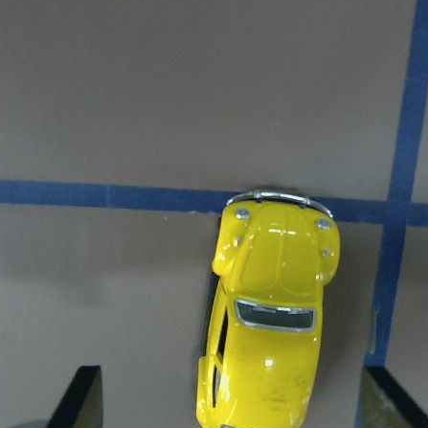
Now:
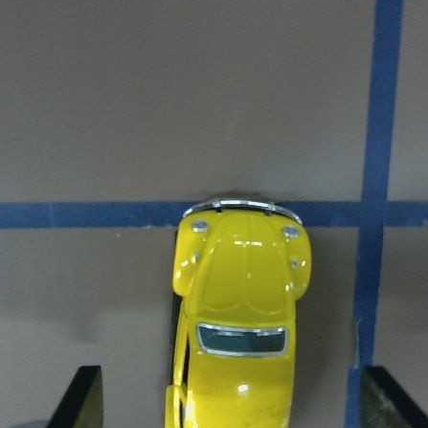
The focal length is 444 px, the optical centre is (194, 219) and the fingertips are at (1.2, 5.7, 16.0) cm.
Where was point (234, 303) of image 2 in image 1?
[269, 283]
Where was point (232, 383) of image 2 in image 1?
[264, 353]
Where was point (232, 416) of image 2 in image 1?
[262, 382]
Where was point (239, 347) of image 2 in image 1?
[272, 321]
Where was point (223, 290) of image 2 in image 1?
[260, 272]
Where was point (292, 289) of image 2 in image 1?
[321, 275]
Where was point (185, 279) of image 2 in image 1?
[225, 260]
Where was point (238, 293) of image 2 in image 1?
[273, 275]
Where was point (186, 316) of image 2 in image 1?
[225, 293]
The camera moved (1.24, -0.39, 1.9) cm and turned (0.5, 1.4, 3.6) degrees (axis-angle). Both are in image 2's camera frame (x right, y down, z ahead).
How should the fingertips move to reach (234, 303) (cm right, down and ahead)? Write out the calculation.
Same point in image 1: (269, 283)
Lens distortion: small
Corrected for the turn = (269, 283) rotated by (-0.5, -1.4, -3.6) degrees = (262, 282)
Shift in x = 262 - 234 = 28 px
Pixels from centre = 262 - 194 = 68 px
Depth = (focal length * move right - pixels from centre * move ahead) / shift = (444 * 1.24 - 68 * 1.9) / 28 = (550.56 - 129.2) / 28 = 421.36 / 28 = 15.0 cm
Right of the camera = (x - centre x) * depth / focal length = (234 - 194) * 15.0 / 444 = 1.4 cm
Down from the camera = (y - centre y) * depth / focal length = (303 - 219) * 15.0 / 444 = 2.8 cm
Offset = (right, down, depth) - fingertips = (1.4, 2.8, 15.0) - (1.2, 5.7, 16.0) = (0.2, -2.9, -1.0) cm
Between the fingers? no
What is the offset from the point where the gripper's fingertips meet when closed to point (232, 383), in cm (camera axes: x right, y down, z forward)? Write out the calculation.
Same point in image 1: (264, 353)
Lens distortion: small
Corrected for the turn = (264, 353) rotated by (-0.5, -1.4, -3.6) degrees = (261, 352)
Shift in y = 352 - 383 = -31 px
Pixels from centre = 352 - 219 = 133 px
Depth = (focal length * move down - pixels from centre * move ahead) / shift = (444 * (-0.39) - 133 * 1.9) / (-31) = (-173.16 - 252.7) / (-31) = -425.86 / (-31) = 13.7 cm
Right of the camera = (x - centre x) * depth / focal length = (232 - 194) * 13.7 / 444 = 1.2 cm
Down from the camera = (y - centre y) * depth / focal length = (383 - 219) * 13.7 / 444 = 5.1 cm
Offset = (right, down, depth) - fingertips = (1.2, 5.1, 13.7) - (1.2, 5.7, 16.0) = (0.0, -0.6, -2.3) cm
Between the fingers? yes
